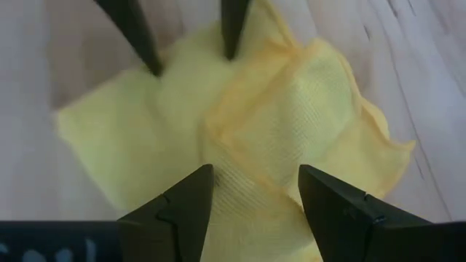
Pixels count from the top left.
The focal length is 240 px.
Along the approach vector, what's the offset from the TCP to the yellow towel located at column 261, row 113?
2.5 cm
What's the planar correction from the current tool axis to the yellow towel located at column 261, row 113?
right by 0.4 cm / up by 2.1 cm
